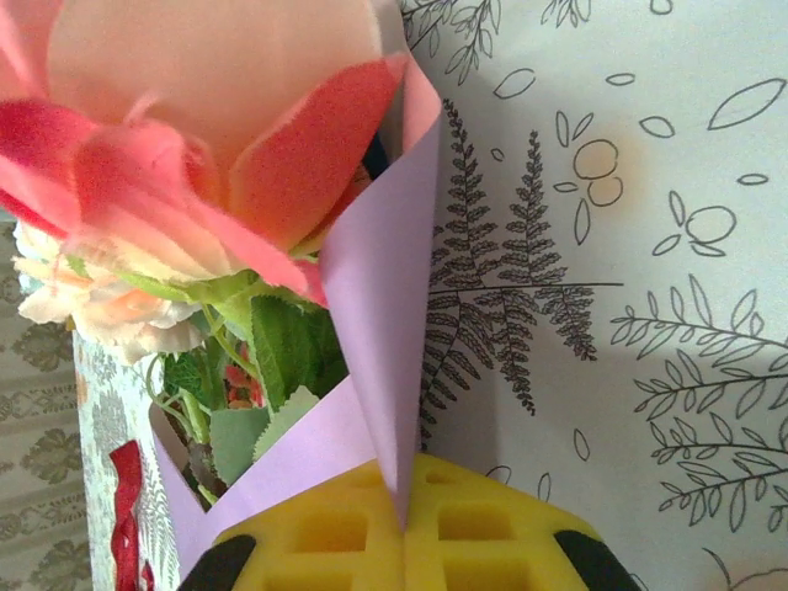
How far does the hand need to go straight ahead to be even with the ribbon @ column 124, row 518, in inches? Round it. Roughly 8 inches ahead of the tips.
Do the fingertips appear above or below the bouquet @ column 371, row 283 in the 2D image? In the 2D image, the fingertips are below the bouquet @ column 371, row 283.
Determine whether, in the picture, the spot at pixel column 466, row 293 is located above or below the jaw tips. The spot at pixel column 466, row 293 appears above the jaw tips in the picture.
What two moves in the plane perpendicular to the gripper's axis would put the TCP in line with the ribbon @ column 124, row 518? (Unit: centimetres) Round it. It's 21 centimetres left and 25 centimetres down in the gripper's frame.
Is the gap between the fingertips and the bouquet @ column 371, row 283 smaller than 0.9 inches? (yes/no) No.
